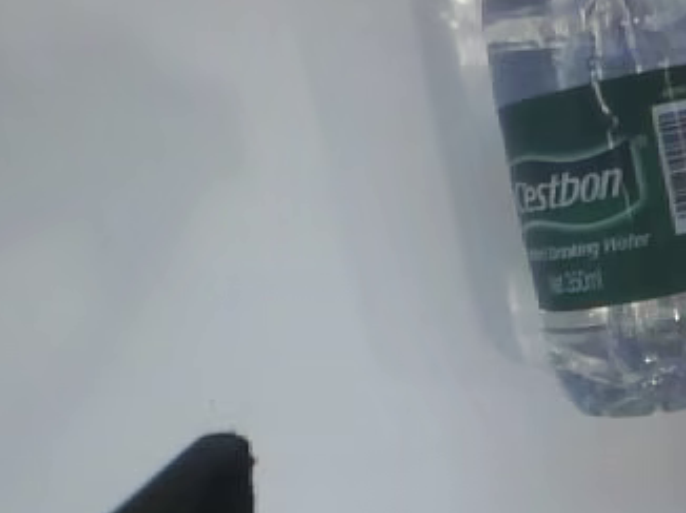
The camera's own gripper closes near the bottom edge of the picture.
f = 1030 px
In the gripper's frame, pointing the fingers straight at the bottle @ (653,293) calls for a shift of 1.5 inches right and 1.3 inches down.
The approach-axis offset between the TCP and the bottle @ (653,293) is 5.2 inches.
